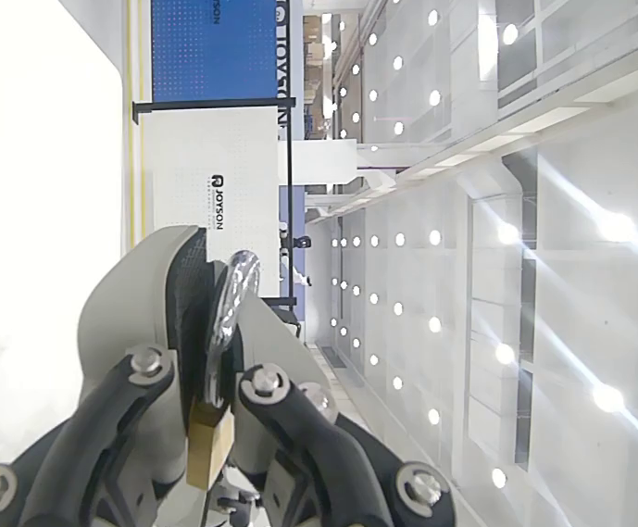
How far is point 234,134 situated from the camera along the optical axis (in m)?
3.124

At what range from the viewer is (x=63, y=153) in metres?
0.452

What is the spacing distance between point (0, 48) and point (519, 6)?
25.529 ft

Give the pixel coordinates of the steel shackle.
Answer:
[231,301]

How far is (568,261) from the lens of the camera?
6.822 metres

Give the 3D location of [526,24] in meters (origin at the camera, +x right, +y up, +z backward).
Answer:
(2.789, 3.241, -6.604)

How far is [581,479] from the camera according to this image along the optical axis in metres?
6.692

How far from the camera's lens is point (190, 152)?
10.149ft

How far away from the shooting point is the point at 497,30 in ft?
23.002

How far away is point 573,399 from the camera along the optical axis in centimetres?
678.1

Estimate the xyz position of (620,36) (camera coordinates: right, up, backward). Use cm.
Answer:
(349.6, 263.9, -577.0)

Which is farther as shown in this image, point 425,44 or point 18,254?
point 425,44

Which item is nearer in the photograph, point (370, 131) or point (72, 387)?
point (72, 387)

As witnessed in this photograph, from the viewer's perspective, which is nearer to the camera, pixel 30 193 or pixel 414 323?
pixel 30 193

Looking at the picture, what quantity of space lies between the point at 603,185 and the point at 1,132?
7.293 metres

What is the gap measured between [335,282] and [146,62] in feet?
23.474

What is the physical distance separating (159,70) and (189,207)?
3.263ft

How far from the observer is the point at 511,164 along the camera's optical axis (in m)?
7.485
